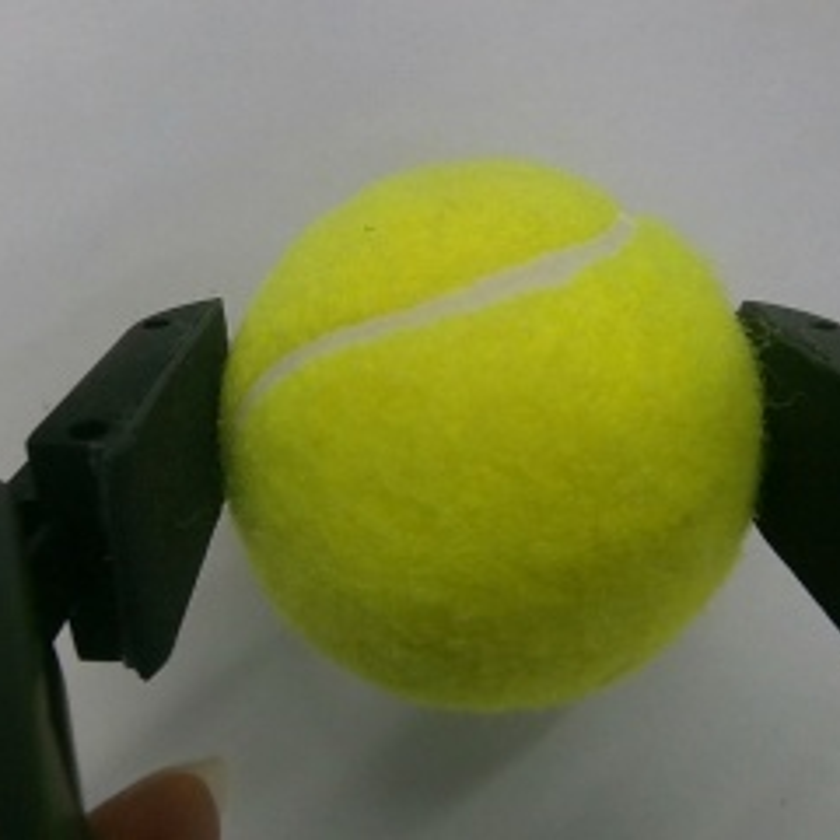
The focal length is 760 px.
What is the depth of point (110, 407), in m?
0.080
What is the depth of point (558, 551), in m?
0.080
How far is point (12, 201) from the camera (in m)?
0.150
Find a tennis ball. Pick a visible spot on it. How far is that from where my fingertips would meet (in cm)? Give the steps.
Where the fingertips would meet: at (463, 387), depth ≈ 10.8 cm
Tennis ball: at (488, 421), depth ≈ 7.7 cm
Ahead = object depth - fingertip depth = 7.7 - 10.8 = -3.1 cm
Right of the fingertips ≈ 0.1 cm
Down from the fingertips ≈ 0.5 cm
Distance = sqrt(ahead^2 + right^2 + down^2) = sqrt((-3.1)^2 + 0.1^2 + 0.5^2) = 3.1 cm
